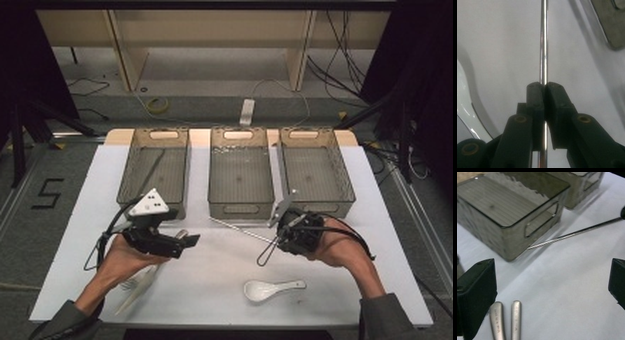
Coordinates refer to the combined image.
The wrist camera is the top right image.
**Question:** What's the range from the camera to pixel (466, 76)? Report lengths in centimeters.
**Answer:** 15.7 centimeters.

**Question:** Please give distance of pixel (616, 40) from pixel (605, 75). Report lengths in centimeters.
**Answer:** 4.0 centimeters.

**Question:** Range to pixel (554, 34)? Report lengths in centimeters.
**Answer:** 17.4 centimeters.

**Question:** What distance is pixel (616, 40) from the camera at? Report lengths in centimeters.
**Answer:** 17.0 centimeters.

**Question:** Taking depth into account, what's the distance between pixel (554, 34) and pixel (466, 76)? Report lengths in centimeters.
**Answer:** 10.8 centimeters.

